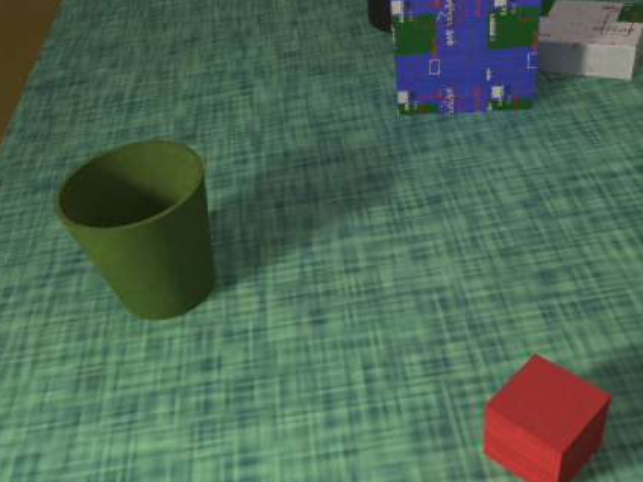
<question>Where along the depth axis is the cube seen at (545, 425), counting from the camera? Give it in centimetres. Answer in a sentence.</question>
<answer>It's about 28.5 cm away.</answer>
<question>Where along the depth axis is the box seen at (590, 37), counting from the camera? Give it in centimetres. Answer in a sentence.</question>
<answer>It's about 54.3 cm away.</answer>
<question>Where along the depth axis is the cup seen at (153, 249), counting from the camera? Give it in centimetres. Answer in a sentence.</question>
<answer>It's about 37.0 cm away.</answer>
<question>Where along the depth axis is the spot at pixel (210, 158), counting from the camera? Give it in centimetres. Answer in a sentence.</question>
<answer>It's about 53.7 cm away.</answer>
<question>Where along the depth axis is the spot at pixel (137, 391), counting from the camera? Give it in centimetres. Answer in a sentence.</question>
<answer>It's about 37.5 cm away.</answer>
